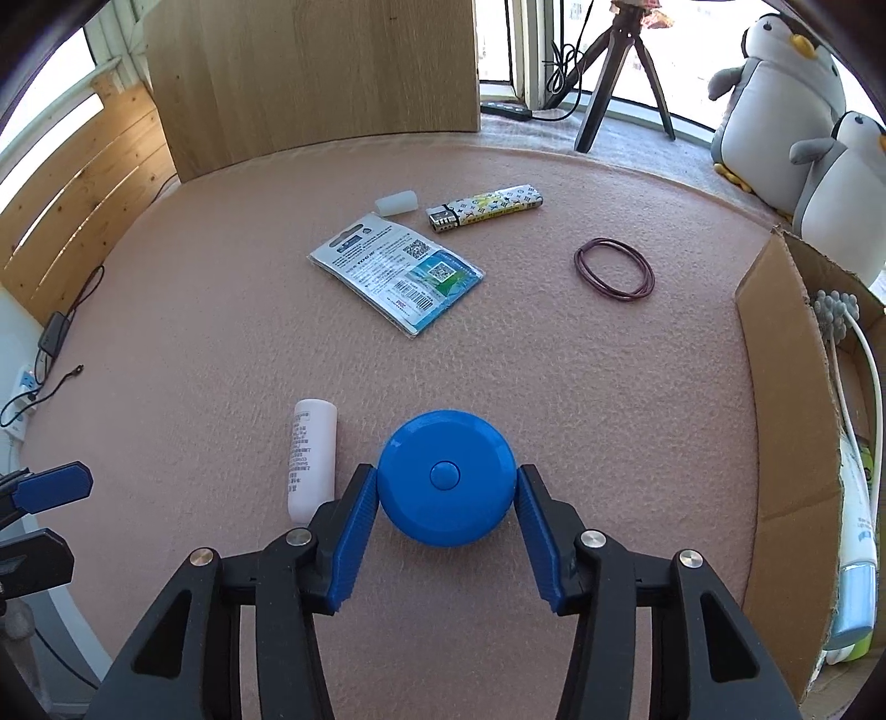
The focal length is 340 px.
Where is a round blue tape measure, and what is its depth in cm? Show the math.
Position in the image: (447, 471)
Edge pixels: (446, 410), (446, 546)
Apparent size = 546 - 410 = 136 px
Physical size: about 4.8 cm
Distance = focal length * physical size / apparent size = 340 * 4.8 / 136 = 12.0 cm
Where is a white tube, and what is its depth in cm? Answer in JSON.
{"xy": [312, 456], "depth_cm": 13.3}
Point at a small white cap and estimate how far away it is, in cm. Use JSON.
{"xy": [398, 203], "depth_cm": 22.0}
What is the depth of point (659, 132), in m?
0.296
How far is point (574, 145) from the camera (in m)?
0.262
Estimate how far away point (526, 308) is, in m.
0.176
